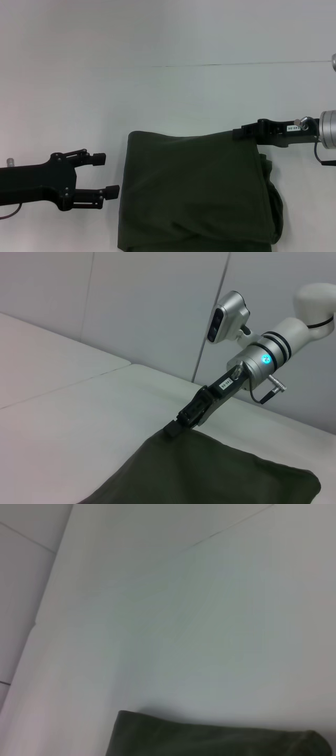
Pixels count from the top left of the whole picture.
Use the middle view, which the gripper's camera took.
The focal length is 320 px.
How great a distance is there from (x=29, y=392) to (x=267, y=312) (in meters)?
0.549

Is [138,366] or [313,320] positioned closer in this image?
[313,320]

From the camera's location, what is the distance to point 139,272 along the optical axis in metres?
0.840

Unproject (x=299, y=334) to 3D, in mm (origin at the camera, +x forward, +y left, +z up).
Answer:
(497, -208, 70)

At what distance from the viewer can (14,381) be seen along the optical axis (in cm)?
59.3

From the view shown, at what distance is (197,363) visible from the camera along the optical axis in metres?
0.845

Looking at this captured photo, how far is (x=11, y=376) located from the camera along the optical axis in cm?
60.7

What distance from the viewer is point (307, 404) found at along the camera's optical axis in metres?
0.777

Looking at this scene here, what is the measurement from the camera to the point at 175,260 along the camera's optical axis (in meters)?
0.803

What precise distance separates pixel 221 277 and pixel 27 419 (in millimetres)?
546

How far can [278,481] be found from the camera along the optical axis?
0.476 m

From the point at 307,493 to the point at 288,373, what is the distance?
1.217 feet

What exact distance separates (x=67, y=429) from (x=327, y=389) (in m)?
0.592

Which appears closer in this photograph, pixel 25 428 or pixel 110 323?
pixel 25 428

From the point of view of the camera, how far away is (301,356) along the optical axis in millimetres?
757

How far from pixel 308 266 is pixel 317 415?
343 mm

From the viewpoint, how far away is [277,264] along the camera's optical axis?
0.730 m

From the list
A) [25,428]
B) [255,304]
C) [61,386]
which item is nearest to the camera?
[25,428]

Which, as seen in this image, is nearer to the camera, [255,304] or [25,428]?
[25,428]

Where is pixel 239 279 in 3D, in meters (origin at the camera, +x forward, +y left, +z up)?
(0.764, -0.179, 0.239)

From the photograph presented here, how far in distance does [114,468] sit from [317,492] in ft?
0.992

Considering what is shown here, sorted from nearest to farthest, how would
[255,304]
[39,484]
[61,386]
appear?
[39,484], [61,386], [255,304]

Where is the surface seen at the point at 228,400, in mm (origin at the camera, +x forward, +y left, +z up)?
(790, -158, -51)
